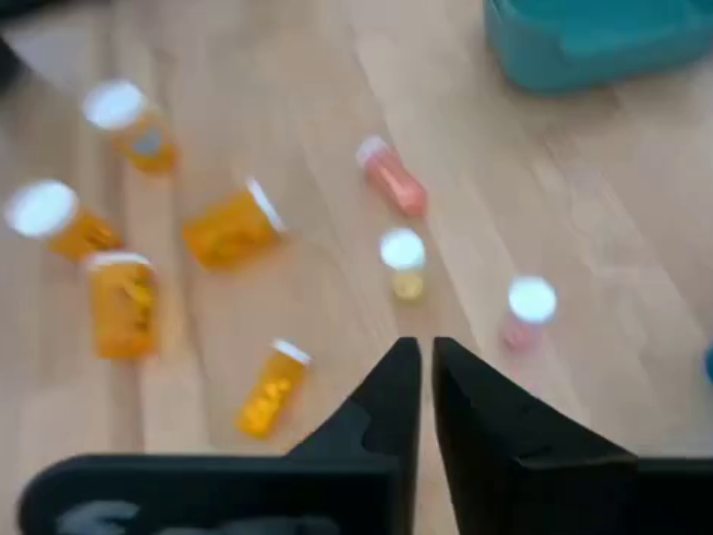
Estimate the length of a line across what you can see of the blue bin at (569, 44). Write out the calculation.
Actual span ≈ 17.1 cm
Opposite edges: (493, 47), (710, 47)
Span in pixels = 710 − 493 = 217 px
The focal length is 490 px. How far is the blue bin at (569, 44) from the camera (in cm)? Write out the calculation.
Distance = focal length × actual span / span in pixels = 490 × 17.1 / 217 = 38.6 cm
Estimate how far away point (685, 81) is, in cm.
39.8
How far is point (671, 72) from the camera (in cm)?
40.4
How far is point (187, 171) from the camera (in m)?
0.424
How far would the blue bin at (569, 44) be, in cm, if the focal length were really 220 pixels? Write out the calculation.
Distance = focal length × actual span / span in pixels = 220 × 17.1 / 217 = 17.3 cm
